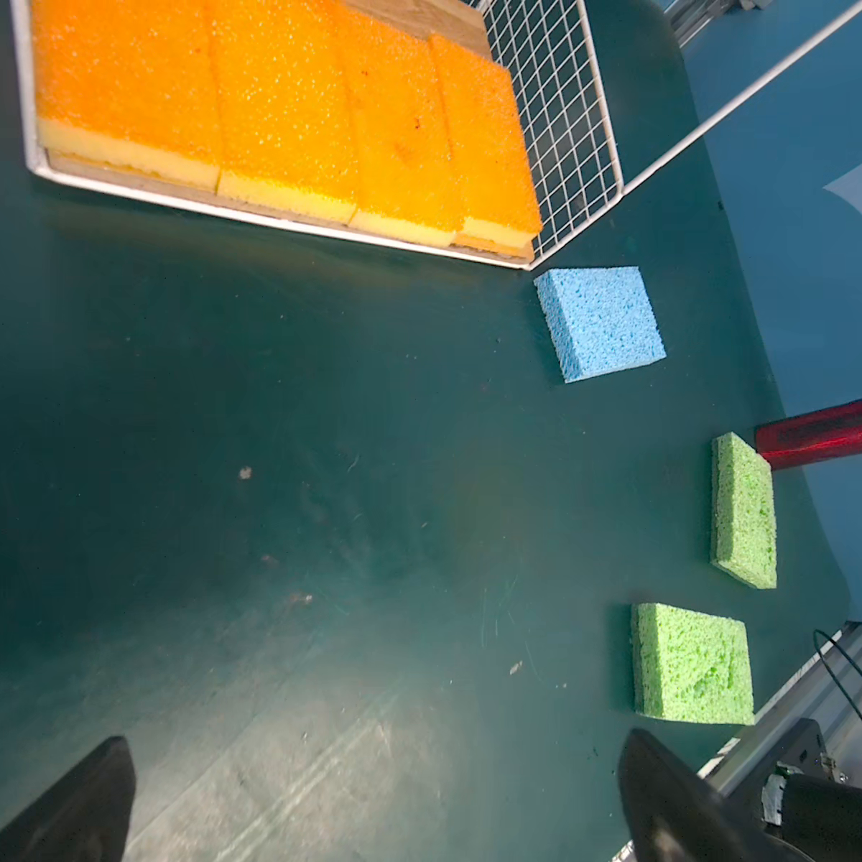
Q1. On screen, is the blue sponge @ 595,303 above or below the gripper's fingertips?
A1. Above

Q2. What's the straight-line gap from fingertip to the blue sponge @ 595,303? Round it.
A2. 0.37 m

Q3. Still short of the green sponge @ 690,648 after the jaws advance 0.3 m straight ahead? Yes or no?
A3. No

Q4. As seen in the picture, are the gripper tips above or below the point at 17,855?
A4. Above

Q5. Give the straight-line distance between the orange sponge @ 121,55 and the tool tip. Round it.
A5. 0.26 m

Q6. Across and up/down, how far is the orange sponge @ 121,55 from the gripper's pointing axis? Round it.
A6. 0.10 m left; 0.14 m up

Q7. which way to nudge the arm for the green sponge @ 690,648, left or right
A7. Right

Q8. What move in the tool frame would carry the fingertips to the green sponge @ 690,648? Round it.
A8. 0.22 m right; 0.16 m down; 0.19 m forward

